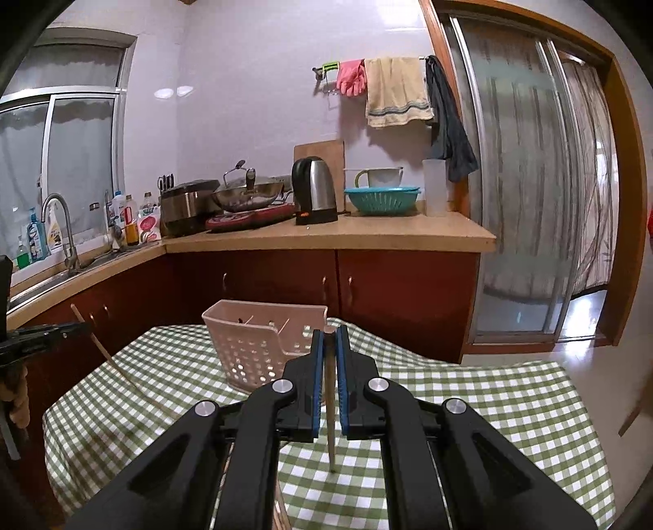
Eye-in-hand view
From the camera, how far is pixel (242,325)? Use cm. 31.2
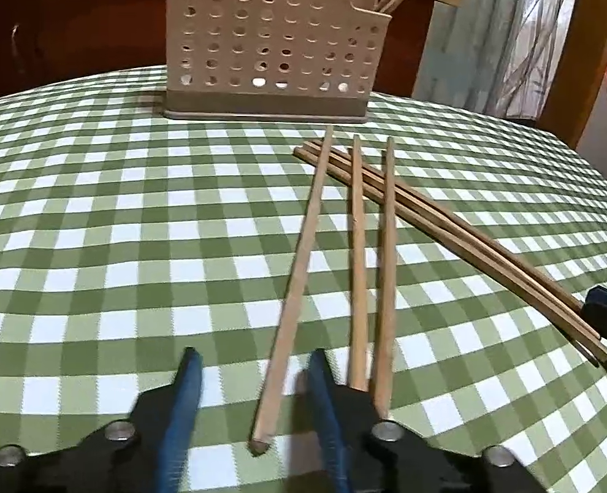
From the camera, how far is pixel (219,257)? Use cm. 17.0
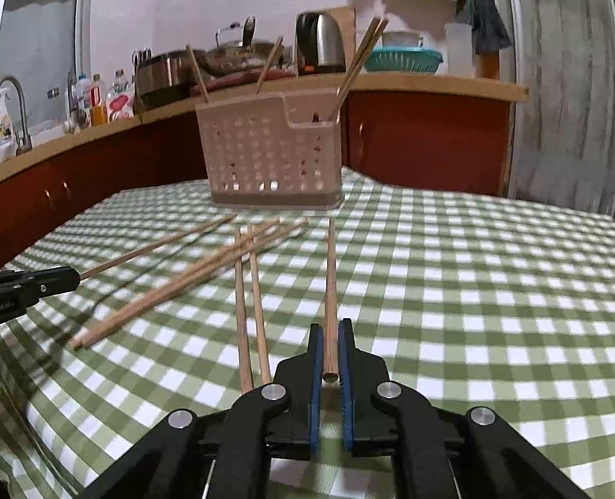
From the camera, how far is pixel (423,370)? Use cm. 14.9
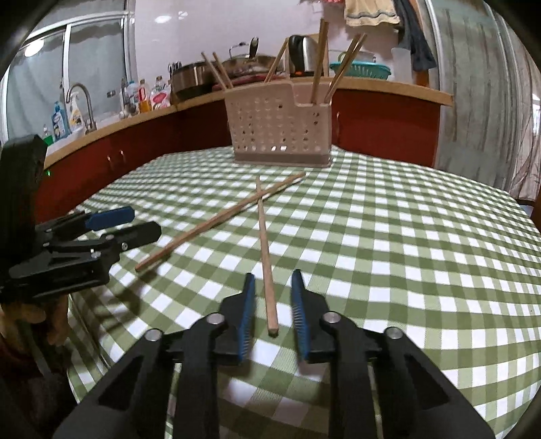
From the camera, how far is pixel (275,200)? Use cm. 24.6
